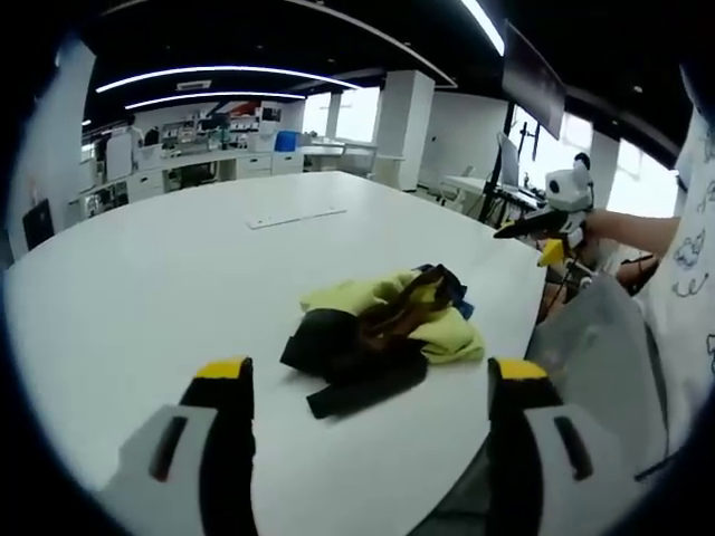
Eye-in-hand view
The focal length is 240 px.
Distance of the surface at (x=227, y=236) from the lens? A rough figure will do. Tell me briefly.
46 cm or so.
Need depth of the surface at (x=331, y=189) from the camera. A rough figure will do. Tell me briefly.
92 cm.
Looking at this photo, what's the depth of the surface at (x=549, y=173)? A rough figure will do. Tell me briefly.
Somewhere near 28 cm.
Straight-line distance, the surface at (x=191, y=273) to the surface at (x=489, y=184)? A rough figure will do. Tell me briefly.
The distance is about 116 cm.
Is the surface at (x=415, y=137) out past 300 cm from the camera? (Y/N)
Y
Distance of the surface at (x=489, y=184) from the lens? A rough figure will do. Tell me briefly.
Approximately 97 cm.
